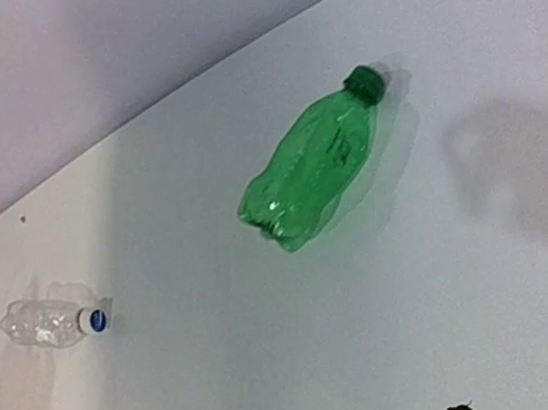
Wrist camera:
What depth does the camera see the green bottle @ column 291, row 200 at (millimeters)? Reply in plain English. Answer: Looking through the camera, the green bottle @ column 291, row 200 is about 344mm away.
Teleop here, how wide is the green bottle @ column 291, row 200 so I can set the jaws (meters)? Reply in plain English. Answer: The real-world width of the green bottle @ column 291, row 200 is close to 0.060m.
